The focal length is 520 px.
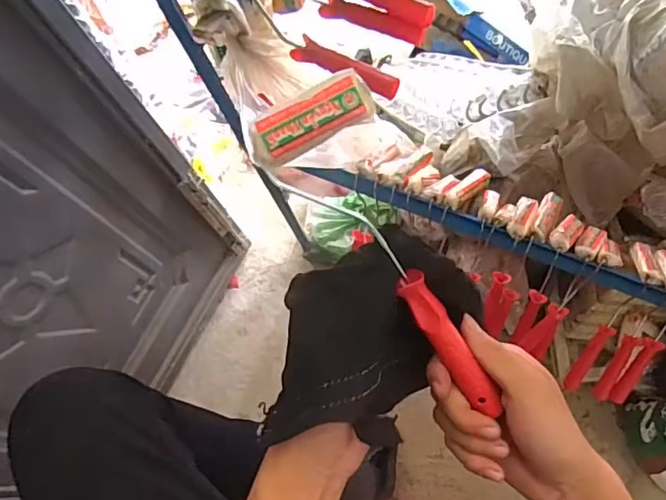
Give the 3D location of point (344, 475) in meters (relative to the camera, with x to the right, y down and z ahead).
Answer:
(0.009, 0.141, 0.318)

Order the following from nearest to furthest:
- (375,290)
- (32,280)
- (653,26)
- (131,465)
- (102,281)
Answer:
(375,290) → (131,465) → (653,26) → (32,280) → (102,281)

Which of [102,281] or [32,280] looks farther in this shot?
[102,281]

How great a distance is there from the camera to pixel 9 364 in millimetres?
777

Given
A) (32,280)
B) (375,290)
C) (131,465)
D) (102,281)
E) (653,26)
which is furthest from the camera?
(102,281)

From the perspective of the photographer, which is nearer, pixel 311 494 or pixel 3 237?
pixel 311 494

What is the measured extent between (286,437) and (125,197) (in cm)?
63.8

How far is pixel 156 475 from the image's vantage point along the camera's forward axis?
0.523 m

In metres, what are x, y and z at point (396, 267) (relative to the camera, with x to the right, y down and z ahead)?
(0.039, 0.011, 0.302)

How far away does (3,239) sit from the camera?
70.6 cm

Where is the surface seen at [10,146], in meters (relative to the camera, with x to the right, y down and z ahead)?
(-0.360, -0.115, 0.667)

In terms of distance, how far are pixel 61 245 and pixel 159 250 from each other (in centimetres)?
20.1

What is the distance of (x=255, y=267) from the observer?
121.0cm

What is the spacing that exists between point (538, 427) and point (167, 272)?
82.4cm

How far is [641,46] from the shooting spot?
0.664 metres

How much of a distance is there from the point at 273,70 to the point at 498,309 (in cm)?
45.0

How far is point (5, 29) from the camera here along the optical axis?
0.612 meters

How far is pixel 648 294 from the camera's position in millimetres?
574

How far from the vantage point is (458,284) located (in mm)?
312

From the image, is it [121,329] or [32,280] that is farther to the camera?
[121,329]

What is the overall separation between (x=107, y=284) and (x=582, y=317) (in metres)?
0.794

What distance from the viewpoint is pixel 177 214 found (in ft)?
3.145

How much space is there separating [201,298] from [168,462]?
619 mm
